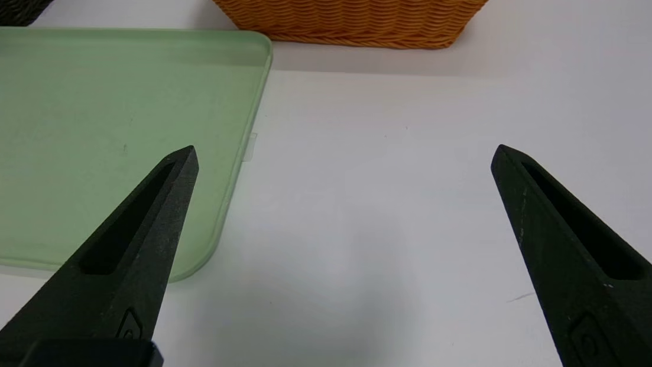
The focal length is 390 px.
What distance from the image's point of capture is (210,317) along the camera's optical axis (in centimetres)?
23.3

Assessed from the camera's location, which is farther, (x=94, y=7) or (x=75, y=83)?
(x=94, y=7)

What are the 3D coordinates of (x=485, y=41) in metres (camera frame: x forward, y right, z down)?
(0.391, 0.160, -0.143)

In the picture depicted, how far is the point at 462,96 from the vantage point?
13.60 inches

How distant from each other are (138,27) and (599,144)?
471mm

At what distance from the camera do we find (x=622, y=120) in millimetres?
324

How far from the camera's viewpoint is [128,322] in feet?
0.252

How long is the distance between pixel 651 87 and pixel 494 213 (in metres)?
0.212

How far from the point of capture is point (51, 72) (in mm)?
379

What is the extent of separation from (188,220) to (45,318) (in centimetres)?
21.3

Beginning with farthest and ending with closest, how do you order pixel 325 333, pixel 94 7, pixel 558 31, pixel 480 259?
pixel 94 7 → pixel 558 31 → pixel 480 259 → pixel 325 333

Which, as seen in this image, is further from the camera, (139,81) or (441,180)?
(139,81)

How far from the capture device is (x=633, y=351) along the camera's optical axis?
70 mm

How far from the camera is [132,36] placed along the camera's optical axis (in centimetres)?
40.4

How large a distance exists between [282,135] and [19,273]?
0.212 metres

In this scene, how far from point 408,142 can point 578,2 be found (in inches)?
11.47

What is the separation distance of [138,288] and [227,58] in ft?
1.117

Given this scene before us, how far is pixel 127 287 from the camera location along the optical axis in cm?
7.6

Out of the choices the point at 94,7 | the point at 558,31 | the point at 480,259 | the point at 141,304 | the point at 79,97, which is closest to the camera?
the point at 141,304

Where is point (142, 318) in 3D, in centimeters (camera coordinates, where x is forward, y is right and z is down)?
(8.4, -4.1, 3.0)

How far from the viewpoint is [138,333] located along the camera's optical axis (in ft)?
0.268

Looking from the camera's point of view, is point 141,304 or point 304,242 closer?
point 141,304

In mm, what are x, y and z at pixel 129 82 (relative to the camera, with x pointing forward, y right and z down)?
(365, -193, -99)
